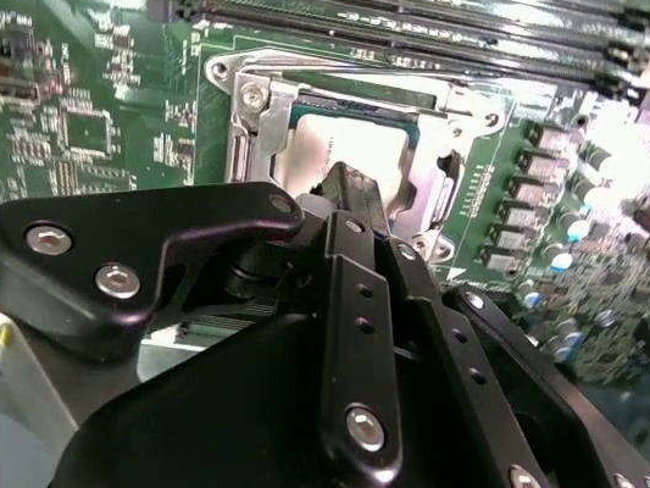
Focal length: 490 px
depth at the cpu near (x=320, y=150): 6.5 in.
nearer to lens (the surface at (x=173, y=186) / the surface at (x=417, y=319)): The surface at (x=417, y=319).
depth gap the surface at (x=627, y=40) vs the surface at (x=195, y=278): 1.8 in.
the surface at (x=632, y=353) distance from lens: 9.1 in.
the surface at (x=417, y=292) distance from lens: 4.4 in.
distance from the surface at (x=173, y=186) to the cpu near (x=320, y=150): 2.3 in.
the surface at (x=306, y=229) z-depth: 4.9 in.
